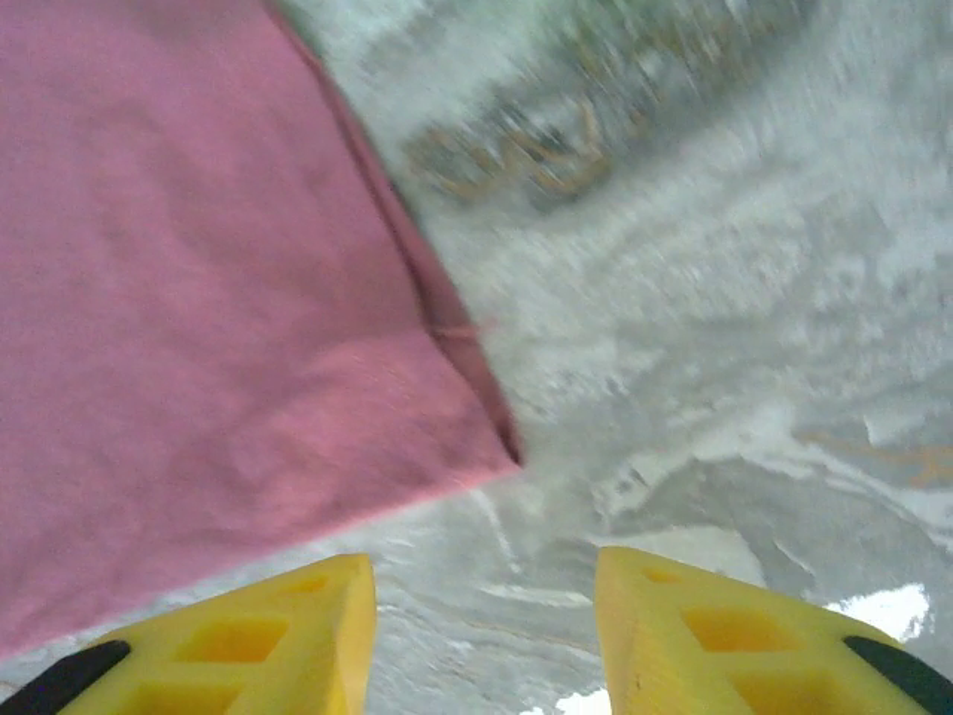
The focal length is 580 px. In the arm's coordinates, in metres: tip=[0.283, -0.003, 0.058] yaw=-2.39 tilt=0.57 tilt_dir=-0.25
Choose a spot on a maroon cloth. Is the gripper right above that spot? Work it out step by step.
Maroon cloth: pixel (243, 368)
Going straight down, the gripper lands at: (545, 515)
Error right in the image ≈ -0.083 m
Error up in the image ≈ 0.035 m
Image right, in the arm's axes = (cos(yaw), sin(yaw)) = (cos(-2.39), sin(-2.39)) = (-0.731, -0.683)
Image up, in the arm's axes = (-sin(yaw), cos(yaw)) = (0.683, -0.731)
Move = error right × image right + error up × image up = -0.083 × (-0.731, -0.683) + 0.035 × (0.683, -0.731) = (0.085, 0.031) m
Target = tip + move = (0.283, -0.003) + (0.085, 0.031) = (0.368, 0.028) m
Length of the move = √(0.085² + 0.031²) = 0.090 m
Lined up (within 0.02 m)? 0.090 ≥ 0.02, so no
